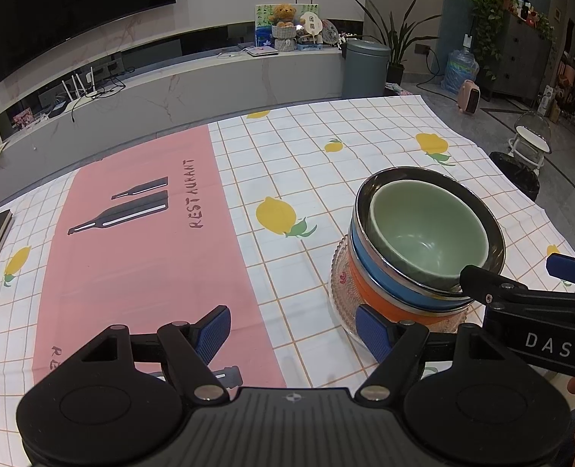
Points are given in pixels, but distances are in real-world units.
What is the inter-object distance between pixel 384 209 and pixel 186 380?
176mm

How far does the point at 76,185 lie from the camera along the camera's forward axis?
43.4 centimetres

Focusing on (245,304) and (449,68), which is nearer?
(245,304)

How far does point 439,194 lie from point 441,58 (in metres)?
2.502

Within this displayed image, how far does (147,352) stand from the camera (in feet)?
0.276

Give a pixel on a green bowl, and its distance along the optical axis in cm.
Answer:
(430, 232), 20.4 cm

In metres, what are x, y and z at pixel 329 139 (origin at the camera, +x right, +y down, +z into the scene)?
(0.074, -0.168, 0.487)

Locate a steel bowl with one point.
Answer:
[485, 220]

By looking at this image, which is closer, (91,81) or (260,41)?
(91,81)

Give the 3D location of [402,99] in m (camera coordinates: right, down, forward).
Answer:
(0.291, -0.344, 0.627)

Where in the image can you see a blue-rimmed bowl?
(389, 272)

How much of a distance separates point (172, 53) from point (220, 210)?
1.547 meters

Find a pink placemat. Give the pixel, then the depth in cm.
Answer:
(147, 255), 32.1 cm

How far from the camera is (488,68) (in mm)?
1745

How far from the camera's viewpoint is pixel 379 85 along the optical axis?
1388 millimetres

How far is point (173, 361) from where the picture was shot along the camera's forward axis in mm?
71

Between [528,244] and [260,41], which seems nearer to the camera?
[528,244]

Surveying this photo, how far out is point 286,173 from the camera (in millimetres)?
415

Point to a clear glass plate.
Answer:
(338, 277)

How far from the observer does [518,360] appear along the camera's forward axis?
0.185 feet

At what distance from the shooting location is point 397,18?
56.93 inches

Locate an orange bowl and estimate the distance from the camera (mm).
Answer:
(378, 300), 177 mm
